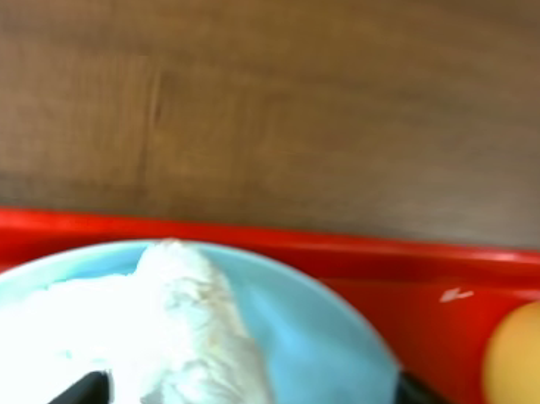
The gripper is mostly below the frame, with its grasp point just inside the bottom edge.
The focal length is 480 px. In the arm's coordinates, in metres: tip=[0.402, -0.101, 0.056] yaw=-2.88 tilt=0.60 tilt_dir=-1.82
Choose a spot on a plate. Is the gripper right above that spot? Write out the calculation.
Plate: at (331, 362)
Where the gripper would land: (244, 391)
Offset right in the image ≈ 0.041 m
Offset up in the image ≈ -0.006 m, after correcting for the viewing angle (in raw pixels, the point is above the landing spot)
Image right, in the arm's axes = (cos(yaw), sin(yaw)) = (cos(-2.88), sin(-2.88)) = (-0.966, -0.259)
Image up, in the arm's axes = (-sin(yaw), cos(yaw)) = (0.259, -0.966)
Move = offset right · image right + offset up · image up = 0.041 · (-0.966, -0.259) + (-0.006) · (0.259, -0.966) = (-0.041, -0.005) m
Target = tip + move = (0.402, -0.101) + (-0.041, -0.005) = (0.361, -0.106) m
Length of the move = √((-0.041)² + (-0.005)²) = 0.041 m
Lined up (within 0.02 m)? 0.041 ≥ 0.02, so no
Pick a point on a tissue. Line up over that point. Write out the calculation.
Tissue: at (205, 347)
Where the gripper would land: (244, 391)
Offset right in the image ≈ -0.007 m
Offset up in the image ≈ 0.008 m
Image right, in the arm's axes = (cos(yaw), sin(yaw)) = (cos(-2.88), sin(-2.88)) = (-0.966, -0.259)
Image up, in the arm's axes = (-sin(yaw), cos(yaw)) = (0.259, -0.966)
Move = offset right · image right + offset up · image up = -0.007 · (-0.966, -0.259) + 0.008 · (0.259, -0.966) = (0.009, -0.006) m
Target = tip + move = (0.402, -0.101) + (0.009, -0.006) = (0.411, -0.107) m
Length of the move = √(0.009² + (-0.006)²) = 0.011 m
Already lined up (within 0.02 m)? 0.011 < 0.02, so yes
